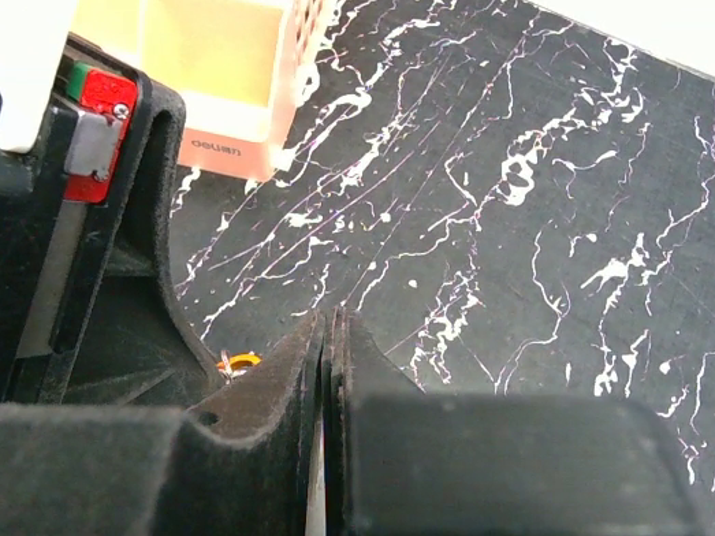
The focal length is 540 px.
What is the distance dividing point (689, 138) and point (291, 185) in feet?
0.97

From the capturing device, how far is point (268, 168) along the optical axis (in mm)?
343

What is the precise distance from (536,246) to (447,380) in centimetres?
10.9

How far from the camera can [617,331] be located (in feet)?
1.06

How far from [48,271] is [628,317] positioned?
32.5cm

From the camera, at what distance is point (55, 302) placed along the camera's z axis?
0.293 feet

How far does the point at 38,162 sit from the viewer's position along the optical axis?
72mm

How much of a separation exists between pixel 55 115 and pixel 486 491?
0.231 feet

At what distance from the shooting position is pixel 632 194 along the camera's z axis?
369mm

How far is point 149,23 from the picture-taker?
0.31m

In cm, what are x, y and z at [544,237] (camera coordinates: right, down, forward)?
(12.2, -2.0, 34.9)

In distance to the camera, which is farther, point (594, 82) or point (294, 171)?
point (594, 82)

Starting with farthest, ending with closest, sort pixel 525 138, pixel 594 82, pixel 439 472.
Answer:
1. pixel 594 82
2. pixel 525 138
3. pixel 439 472

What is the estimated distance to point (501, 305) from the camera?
1.068 feet

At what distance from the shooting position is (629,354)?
31.7 cm

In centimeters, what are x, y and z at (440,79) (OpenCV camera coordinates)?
(6.3, -14.3, 40.5)

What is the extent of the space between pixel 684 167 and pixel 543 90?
0.378 ft

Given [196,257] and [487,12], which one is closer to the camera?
[196,257]

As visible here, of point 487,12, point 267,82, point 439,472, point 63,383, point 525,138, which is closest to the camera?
point 439,472

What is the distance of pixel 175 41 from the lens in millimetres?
338

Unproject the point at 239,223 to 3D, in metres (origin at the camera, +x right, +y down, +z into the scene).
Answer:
(-0.074, -0.028, 0.338)

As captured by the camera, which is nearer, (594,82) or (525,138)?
(525,138)

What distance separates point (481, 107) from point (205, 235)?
8.66 inches
